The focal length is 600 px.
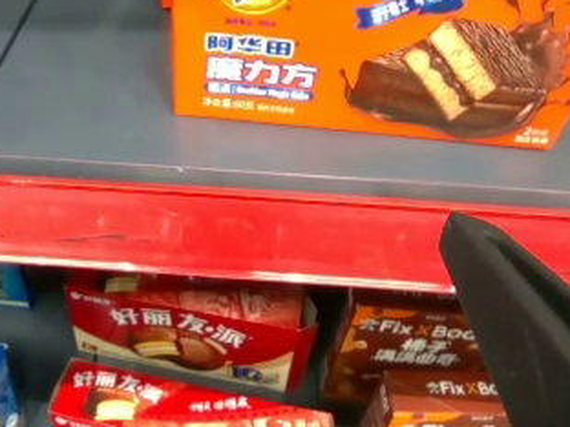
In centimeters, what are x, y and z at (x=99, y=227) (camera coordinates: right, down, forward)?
(-8.1, 0.6, 25.2)

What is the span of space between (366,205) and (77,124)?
13.5cm

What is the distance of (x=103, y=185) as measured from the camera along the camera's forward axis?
0.245 m

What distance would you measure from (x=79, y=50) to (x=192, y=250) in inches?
5.54

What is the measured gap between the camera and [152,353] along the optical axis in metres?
0.609

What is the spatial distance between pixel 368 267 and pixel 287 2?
0.380ft

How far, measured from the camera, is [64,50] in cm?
31.8

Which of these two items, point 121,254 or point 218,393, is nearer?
point 121,254

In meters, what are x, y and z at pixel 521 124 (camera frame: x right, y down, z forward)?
(0.098, -0.037, 0.279)

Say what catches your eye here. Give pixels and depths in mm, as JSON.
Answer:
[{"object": "orange box", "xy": [417, 17], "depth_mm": 244}, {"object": "red shelf lip", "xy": [326, 229], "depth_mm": 260}]

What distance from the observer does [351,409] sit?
621 mm

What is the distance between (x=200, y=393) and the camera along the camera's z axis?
49.5 cm

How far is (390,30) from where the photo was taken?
0.814 feet

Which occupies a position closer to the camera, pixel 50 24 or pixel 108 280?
pixel 50 24

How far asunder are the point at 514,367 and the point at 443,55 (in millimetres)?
177

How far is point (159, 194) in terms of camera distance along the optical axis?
246mm

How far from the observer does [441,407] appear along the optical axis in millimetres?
451

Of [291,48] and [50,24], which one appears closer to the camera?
[291,48]
